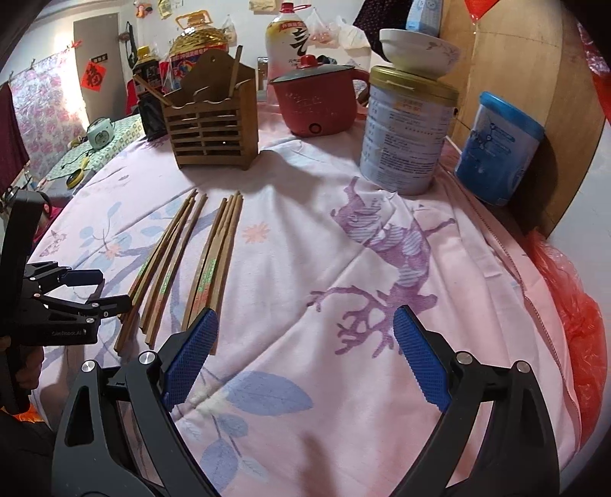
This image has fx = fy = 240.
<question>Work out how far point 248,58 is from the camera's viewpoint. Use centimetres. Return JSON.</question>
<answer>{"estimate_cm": 187.1}</answer>
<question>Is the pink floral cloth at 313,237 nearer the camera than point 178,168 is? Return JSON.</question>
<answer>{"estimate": true}</answer>
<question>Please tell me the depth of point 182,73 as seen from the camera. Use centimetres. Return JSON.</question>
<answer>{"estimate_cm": 41.9}</answer>
